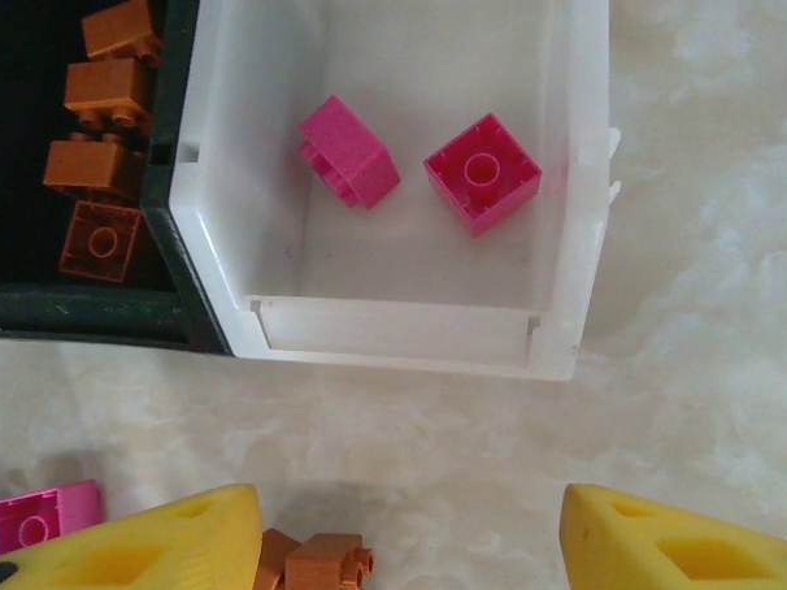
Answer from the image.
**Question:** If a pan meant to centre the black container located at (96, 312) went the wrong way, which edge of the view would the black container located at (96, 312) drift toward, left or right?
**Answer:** Left

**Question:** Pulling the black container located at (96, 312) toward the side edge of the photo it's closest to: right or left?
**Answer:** Left

